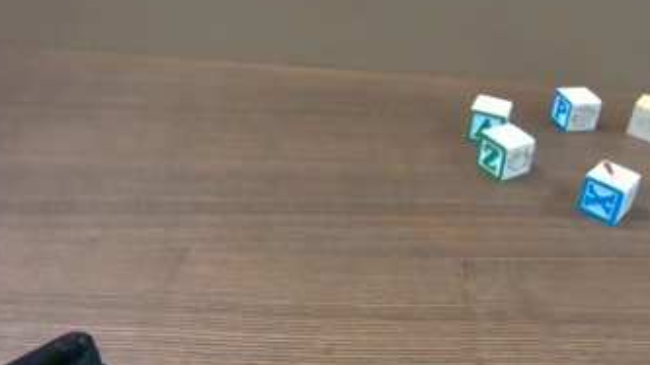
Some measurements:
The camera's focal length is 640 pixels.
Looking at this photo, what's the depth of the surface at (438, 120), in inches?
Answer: 21.1 in
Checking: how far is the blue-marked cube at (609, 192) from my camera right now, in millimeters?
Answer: 410 mm
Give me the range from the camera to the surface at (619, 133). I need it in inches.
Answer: 20.8 in
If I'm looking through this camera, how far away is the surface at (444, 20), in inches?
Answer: 23.0 in
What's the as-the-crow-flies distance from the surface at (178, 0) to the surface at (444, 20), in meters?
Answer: 0.245 m
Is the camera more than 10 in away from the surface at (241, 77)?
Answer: yes
